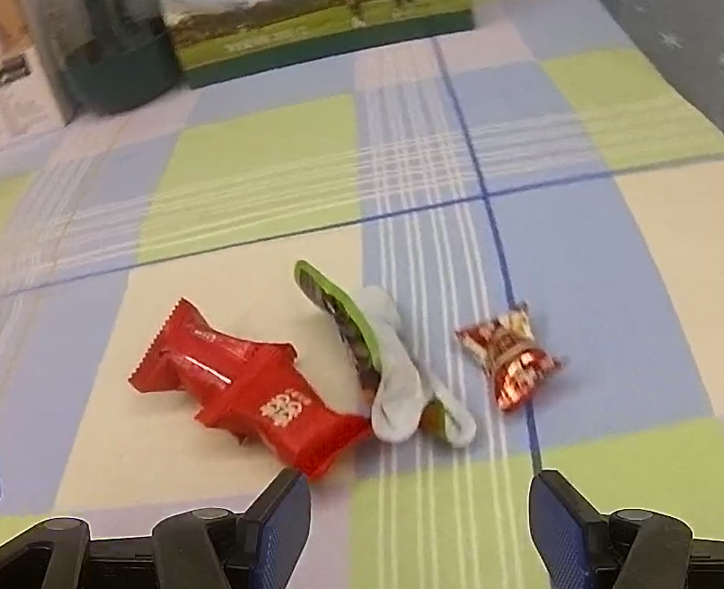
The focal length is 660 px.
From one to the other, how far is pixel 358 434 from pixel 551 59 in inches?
14.55

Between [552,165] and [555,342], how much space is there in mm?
140

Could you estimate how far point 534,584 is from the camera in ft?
0.700

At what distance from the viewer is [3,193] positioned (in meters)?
0.546

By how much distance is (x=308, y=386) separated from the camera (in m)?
0.281

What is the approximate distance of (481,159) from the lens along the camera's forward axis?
1.336ft

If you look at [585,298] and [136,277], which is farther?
[136,277]

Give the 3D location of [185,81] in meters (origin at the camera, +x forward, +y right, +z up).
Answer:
(0.629, -0.176, 0.210)

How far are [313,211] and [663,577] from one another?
35.0cm

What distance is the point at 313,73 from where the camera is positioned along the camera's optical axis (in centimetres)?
56.9

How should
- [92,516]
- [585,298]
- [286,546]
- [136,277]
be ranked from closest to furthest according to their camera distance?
[286,546] → [92,516] → [585,298] → [136,277]

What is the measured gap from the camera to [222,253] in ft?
1.304

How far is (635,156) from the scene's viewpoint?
38.1cm

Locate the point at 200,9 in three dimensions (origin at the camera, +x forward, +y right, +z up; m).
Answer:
(0.559, -0.149, 0.256)

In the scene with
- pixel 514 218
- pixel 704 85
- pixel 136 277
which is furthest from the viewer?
pixel 704 85

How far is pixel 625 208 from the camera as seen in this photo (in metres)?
0.349

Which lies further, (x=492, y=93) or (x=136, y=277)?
(x=492, y=93)

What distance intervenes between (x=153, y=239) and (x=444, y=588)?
29.8cm

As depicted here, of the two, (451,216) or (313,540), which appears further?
(451,216)

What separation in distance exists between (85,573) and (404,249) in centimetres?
29.8

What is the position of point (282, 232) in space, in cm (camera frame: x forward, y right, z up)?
(39.8, -4.7, 3.7)

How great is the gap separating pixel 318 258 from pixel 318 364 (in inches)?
3.12

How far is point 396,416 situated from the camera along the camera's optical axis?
0.250 meters
